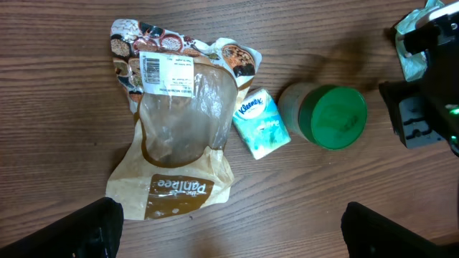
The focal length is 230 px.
**Question:** Lateral offset direction of the green-lidded jar relative to the TCP: left or right?
**Answer:** right

**Question:** How far are the tips of the gripper jaws from the brown snack bag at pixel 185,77, in centimetres? A rough figure will do. Leave out the unit.
**Answer:** 16

**Question:** If the gripper were to line up with the teal tissue pack at pixel 257,119, would it shift left or right?
**Answer:** right

**Question:** Along the approach axis, how far is the teal tissue pack at pixel 257,119 ahead of the jaws, in centimetres? A rough figure will do. Leave out the unit.
**Answer:** 18

**Question:** camera to the green-lidded jar distance pls
[centimetres] A rough figure will do. Leave out the unit.
**Answer:** 23

